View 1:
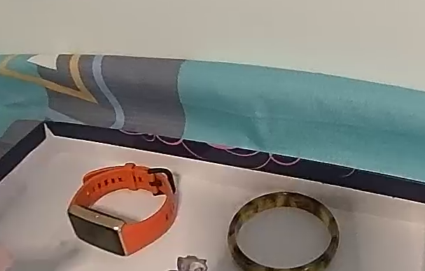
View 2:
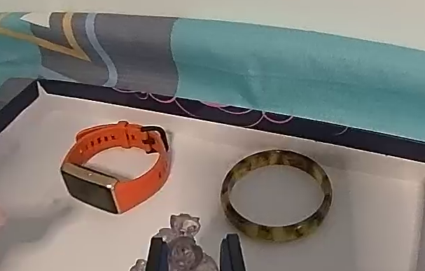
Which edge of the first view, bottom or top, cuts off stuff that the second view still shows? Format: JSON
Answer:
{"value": "bottom"}
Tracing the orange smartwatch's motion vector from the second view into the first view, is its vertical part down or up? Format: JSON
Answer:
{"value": "down"}
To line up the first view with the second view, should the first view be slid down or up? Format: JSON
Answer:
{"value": "up"}
